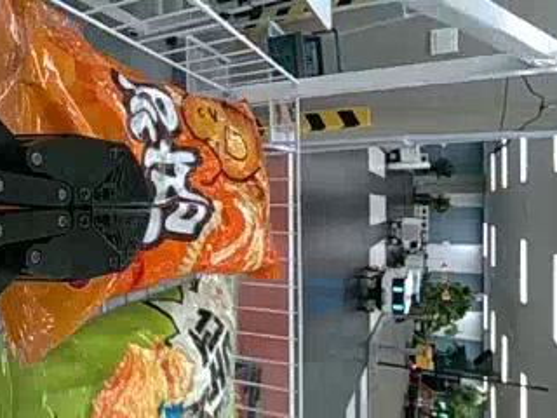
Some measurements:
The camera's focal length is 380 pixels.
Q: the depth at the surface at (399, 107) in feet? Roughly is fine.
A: The camera is 6 ft from the surface at (399, 107).
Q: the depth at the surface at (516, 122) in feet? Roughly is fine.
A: The camera is 6 ft from the surface at (516, 122).
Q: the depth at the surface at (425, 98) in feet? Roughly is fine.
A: The camera is 6 ft from the surface at (425, 98).
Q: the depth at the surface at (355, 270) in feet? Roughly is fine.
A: The camera is 20 ft from the surface at (355, 270).
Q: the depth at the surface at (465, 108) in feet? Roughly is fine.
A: The camera is 6 ft from the surface at (465, 108).
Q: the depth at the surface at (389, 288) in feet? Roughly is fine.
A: The camera is 18 ft from the surface at (389, 288).
